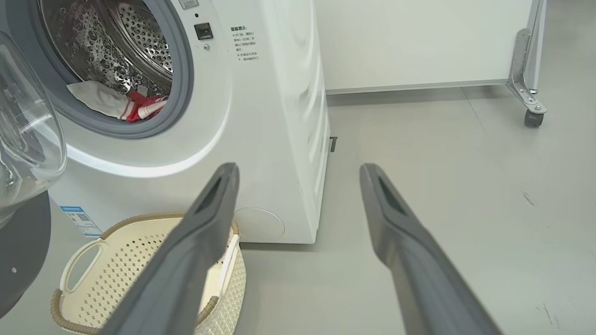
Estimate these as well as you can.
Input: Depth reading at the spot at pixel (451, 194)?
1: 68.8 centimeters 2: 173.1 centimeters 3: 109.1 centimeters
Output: 1
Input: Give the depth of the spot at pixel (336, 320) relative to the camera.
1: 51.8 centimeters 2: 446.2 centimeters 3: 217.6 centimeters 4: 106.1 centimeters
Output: 1
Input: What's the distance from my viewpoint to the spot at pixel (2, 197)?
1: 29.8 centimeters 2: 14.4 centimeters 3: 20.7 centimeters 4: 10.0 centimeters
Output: 1
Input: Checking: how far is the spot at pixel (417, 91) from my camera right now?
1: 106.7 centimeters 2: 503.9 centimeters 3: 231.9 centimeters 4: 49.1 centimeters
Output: 1
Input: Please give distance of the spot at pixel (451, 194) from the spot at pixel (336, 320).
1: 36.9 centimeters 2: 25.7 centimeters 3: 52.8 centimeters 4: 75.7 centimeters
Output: 1
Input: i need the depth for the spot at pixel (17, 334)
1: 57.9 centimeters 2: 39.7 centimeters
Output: 1
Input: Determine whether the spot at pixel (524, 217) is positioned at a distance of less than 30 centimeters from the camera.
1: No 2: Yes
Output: 1
